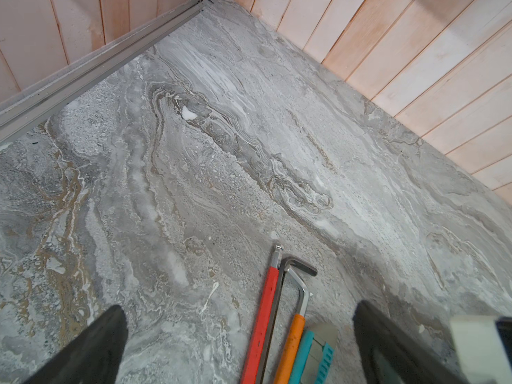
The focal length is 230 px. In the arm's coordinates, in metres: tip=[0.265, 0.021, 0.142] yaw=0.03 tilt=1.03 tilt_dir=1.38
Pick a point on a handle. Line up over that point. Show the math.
Handle: at (284, 371)
Going straight down, the gripper lands at: (185, 323)
Gap right in the image ≈ 0.088 m
Gap up in the image ≈ -0.035 m
Image right, in the arm's axes = (cos(yaw), sin(yaw)) = (cos(0.03), sin(0.03)) = (1.000, 0.030)
Image up, in the arm's axes = (-sin(yaw), cos(yaw)) = (-0.030, 1.000)
Move = gap right × image right + gap up × image up = 0.088 × (1.000, 0.030) + (-0.035) × (-0.030, 1.000) = (0.089, -0.032) m
Goal = tip + move = (0.265, 0.021) + (0.089, -0.032) = (0.354, -0.011) m
Length of the move = √(0.089² + (-0.032)²) = 0.095 m
Lined up before moving (within 0.02 m)? 0.095 ≥ 0.02, so no
